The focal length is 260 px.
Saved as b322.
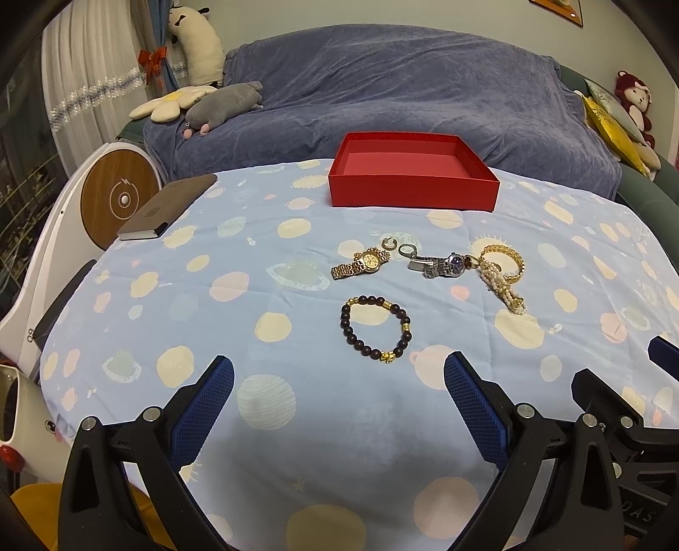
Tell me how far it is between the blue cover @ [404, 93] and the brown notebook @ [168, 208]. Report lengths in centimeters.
About 109.9 centimeters.
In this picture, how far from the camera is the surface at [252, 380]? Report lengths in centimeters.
The surface at [252, 380] sits about 19.4 centimeters away.
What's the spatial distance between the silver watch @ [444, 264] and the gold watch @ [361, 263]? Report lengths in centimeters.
Estimated: 8.4 centimeters.
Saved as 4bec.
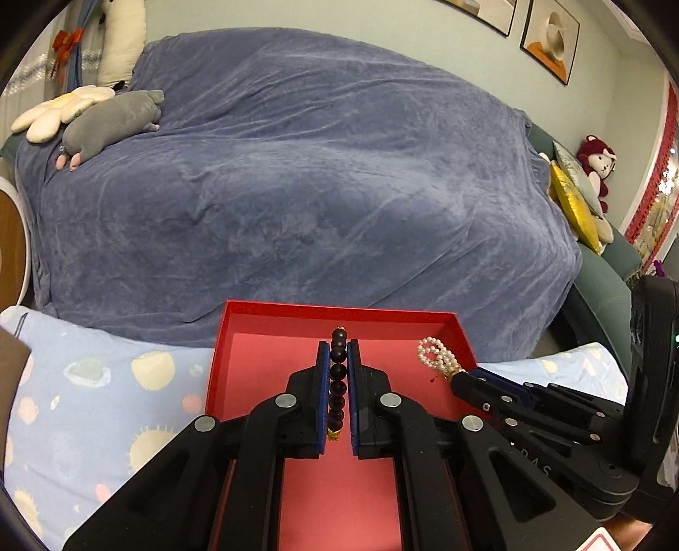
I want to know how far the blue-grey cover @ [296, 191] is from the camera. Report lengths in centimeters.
55.7 centimeters, roughly.
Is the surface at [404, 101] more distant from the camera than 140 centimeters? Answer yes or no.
No
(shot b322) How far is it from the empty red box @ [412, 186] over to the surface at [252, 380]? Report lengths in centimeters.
They're about 29.6 centimeters apart.
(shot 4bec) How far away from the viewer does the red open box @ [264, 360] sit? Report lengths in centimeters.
23.9 centimeters.
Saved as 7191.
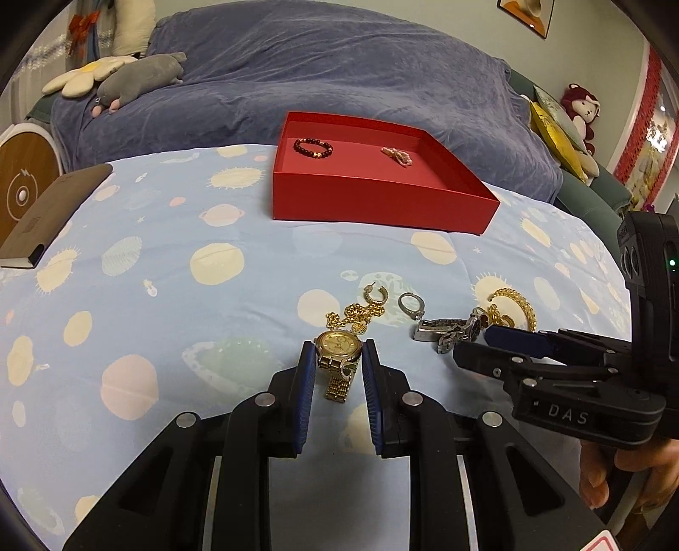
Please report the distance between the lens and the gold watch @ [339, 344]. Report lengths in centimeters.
Looks like 12.5 centimeters.
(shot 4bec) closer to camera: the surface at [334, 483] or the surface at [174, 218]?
Should be the surface at [334, 483].
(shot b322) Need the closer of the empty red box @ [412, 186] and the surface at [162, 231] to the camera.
That would be the empty red box @ [412, 186].
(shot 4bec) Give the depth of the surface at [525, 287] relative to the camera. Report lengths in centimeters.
It's about 75.7 centimeters away.
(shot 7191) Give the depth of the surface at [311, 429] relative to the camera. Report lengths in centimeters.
Approximately 12.6 centimeters.
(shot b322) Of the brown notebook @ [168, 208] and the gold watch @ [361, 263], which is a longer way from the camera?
Probably the brown notebook.
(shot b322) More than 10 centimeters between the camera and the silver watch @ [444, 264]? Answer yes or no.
Yes
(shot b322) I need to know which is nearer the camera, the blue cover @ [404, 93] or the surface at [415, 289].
The surface at [415, 289] is closer.
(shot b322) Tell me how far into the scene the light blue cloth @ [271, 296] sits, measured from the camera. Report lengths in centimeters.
It's 25.6 centimeters away.
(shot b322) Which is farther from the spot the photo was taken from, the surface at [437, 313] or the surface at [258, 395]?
The surface at [437, 313], it's more distant.
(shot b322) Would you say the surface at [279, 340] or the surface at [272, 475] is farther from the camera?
The surface at [279, 340] is deeper.
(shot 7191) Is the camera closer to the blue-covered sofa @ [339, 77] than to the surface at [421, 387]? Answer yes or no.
No
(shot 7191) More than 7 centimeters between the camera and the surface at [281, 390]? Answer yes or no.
Yes
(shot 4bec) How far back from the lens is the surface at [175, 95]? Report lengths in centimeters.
Its depth is about 71.3 centimeters.
